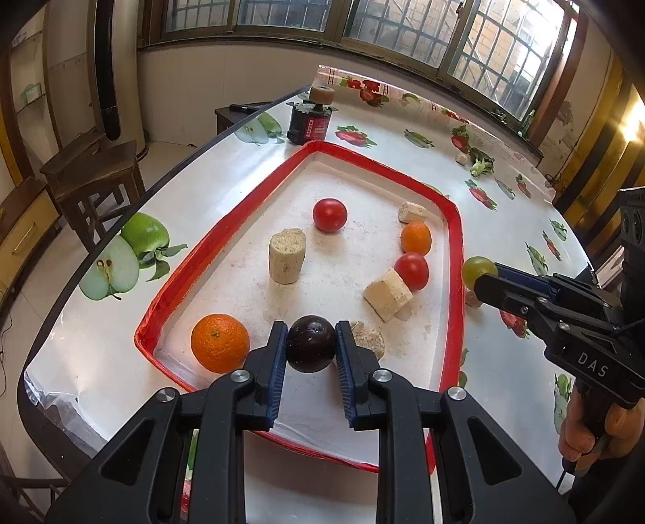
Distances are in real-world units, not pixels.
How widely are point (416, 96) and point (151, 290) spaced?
0.617 metres

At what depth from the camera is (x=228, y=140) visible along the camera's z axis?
0.274 metres

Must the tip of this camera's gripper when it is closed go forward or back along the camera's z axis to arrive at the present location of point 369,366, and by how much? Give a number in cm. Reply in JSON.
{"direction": "back", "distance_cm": 4.4}

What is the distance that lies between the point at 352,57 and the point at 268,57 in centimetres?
46.4

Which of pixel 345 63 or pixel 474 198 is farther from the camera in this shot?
pixel 345 63

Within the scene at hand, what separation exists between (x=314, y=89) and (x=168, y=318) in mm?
319

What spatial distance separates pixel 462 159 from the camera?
17.57 inches

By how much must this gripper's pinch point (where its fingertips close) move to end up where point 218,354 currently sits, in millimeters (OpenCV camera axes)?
(-50, 15, -7)

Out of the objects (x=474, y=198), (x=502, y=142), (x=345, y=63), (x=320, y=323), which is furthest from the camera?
(x=345, y=63)

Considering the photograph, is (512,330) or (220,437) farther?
(512,330)

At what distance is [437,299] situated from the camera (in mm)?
214

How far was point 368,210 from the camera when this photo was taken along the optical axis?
26.7 cm

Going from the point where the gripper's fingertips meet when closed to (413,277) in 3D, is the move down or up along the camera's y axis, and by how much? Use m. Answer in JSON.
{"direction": "up", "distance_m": 0.024}

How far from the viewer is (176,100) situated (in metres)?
1.289

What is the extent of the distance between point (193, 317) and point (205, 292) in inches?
0.86

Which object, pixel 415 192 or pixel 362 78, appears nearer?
pixel 415 192

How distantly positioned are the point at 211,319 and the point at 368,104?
608mm

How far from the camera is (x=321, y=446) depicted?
0.127 metres

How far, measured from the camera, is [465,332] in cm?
19.9

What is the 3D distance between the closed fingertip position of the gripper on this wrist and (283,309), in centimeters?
5.3

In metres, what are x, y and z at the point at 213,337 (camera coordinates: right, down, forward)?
(-0.054, 0.040, 0.126)

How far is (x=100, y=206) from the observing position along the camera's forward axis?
1061mm

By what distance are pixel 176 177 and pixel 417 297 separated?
0.260 m

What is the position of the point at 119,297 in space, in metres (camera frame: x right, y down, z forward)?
(-0.146, 0.025, 0.148)

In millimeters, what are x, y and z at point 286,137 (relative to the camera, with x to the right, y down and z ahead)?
(-35, -193, 342)

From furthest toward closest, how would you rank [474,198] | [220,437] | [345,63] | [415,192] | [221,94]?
[221,94] → [345,63] → [474,198] → [415,192] → [220,437]

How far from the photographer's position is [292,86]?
1.143 m
